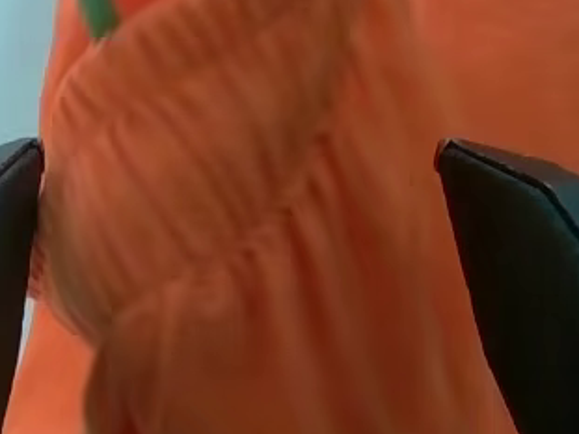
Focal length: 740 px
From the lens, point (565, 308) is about 3.2 inches away.
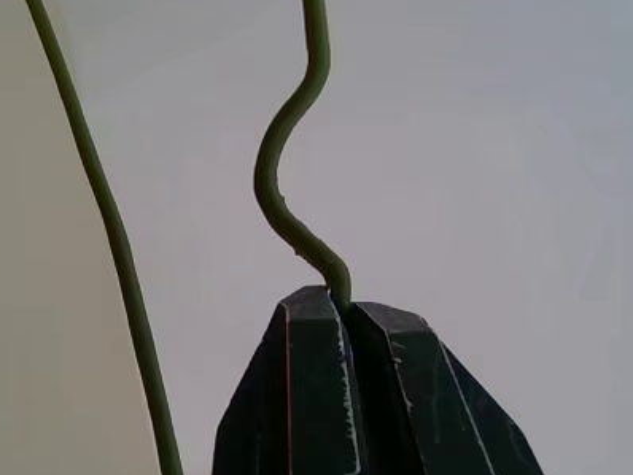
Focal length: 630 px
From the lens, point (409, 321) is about 3.1 inches away.
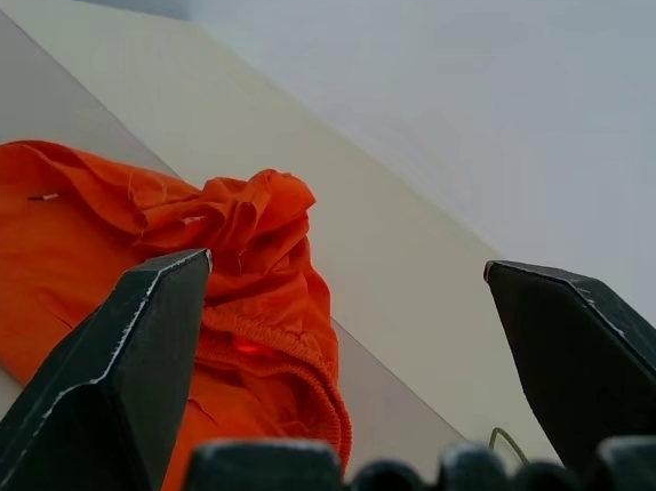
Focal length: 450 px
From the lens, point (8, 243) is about 10.9 inches away.
